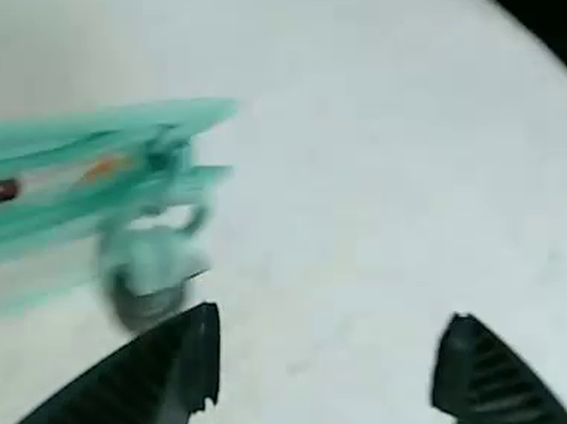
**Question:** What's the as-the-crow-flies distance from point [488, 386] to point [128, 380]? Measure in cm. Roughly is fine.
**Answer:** Approximately 6 centimeters.

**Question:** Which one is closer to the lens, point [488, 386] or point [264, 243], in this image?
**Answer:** Point [488, 386].

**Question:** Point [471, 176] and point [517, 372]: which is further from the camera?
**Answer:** Point [471, 176].

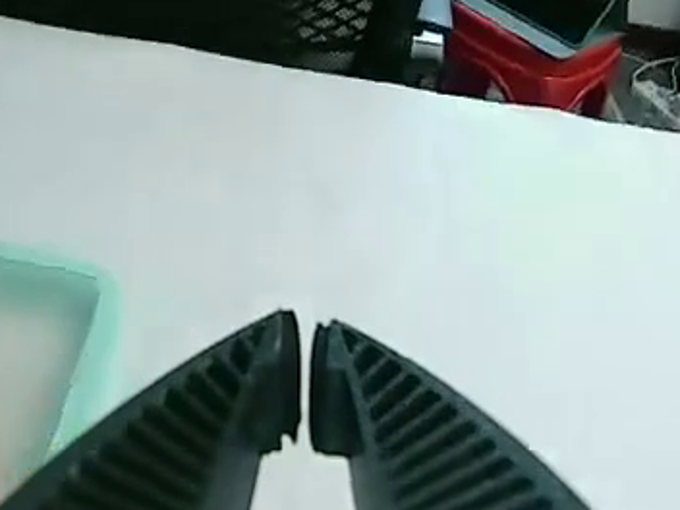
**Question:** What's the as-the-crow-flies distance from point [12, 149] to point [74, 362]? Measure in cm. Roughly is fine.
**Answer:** Approximately 14 centimeters.

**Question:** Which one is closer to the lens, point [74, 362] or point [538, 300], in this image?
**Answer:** Point [74, 362].

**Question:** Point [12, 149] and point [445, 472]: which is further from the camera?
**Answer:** Point [12, 149].

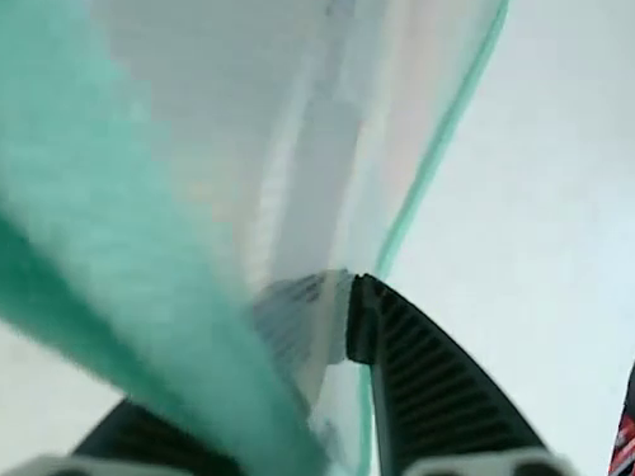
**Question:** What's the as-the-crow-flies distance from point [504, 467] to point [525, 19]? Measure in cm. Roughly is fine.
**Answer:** Approximately 23 centimeters.

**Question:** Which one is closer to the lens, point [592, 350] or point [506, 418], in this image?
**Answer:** Point [506, 418].

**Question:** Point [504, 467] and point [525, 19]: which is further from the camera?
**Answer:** Point [525, 19].

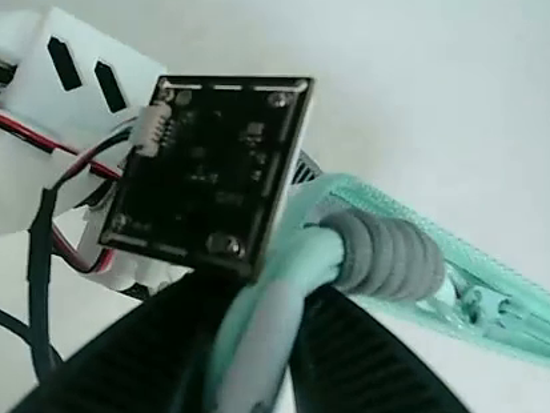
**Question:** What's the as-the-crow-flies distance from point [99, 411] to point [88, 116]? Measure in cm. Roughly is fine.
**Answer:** Approximately 13 centimeters.

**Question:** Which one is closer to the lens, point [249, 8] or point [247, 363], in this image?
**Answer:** Point [247, 363].

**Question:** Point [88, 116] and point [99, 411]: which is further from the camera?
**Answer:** Point [88, 116].

